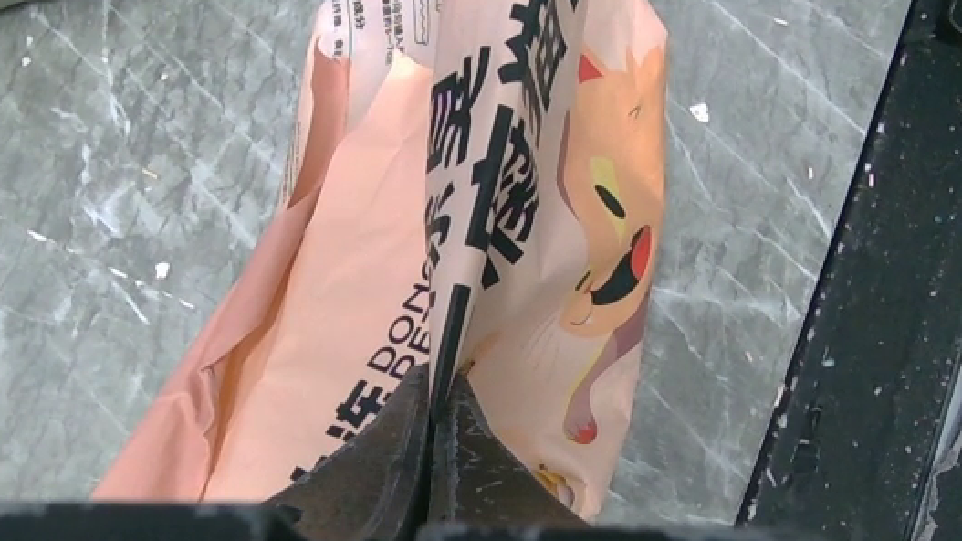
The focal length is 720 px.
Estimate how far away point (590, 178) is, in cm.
17.9
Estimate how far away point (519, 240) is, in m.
0.140
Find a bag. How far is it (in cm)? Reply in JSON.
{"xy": [466, 225], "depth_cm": 11.9}
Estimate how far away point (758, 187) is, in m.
0.312
